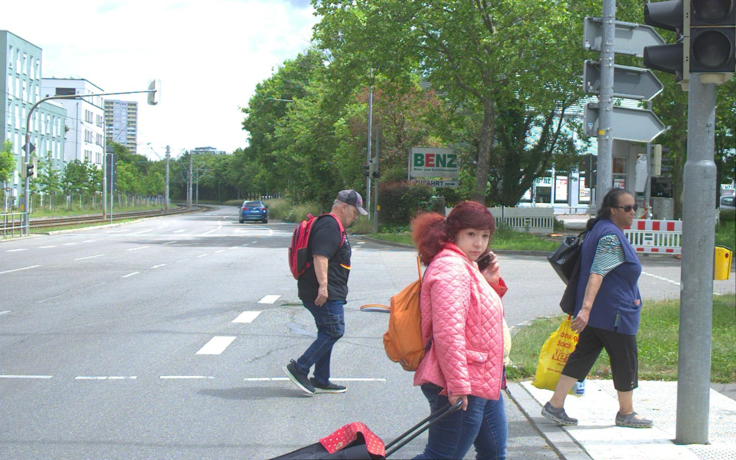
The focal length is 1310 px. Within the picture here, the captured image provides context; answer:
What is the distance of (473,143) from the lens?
54917 millimetres

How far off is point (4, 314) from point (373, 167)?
140 ft

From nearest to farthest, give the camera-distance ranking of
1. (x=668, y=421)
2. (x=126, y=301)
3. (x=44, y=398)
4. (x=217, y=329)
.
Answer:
(x=668, y=421)
(x=44, y=398)
(x=217, y=329)
(x=126, y=301)

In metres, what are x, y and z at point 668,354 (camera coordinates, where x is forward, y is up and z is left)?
(12.25, -1.19, -2.82)

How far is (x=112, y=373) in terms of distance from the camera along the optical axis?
37.0 feet

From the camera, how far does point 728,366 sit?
11587 mm

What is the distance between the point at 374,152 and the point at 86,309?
42.5 metres

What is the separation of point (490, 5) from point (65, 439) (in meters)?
39.7

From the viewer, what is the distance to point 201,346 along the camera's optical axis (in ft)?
43.5

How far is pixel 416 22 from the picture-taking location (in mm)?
45207

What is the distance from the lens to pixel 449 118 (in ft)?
163

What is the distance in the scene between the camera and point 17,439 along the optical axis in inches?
329

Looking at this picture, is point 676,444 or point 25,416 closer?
point 676,444

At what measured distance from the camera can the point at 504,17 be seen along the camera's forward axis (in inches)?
1839

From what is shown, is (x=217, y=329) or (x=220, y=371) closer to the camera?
(x=220, y=371)

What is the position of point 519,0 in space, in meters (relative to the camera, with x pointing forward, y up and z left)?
(43.00, 7.32, -5.06)

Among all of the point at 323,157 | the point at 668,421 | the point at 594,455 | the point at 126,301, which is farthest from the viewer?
the point at 323,157

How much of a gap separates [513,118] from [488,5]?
8.65m

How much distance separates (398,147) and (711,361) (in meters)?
47.6

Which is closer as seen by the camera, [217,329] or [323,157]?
[217,329]

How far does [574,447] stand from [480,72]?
4592cm

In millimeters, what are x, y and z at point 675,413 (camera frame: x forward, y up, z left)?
(9448, -1344, -2230)

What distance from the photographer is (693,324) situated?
15200mm
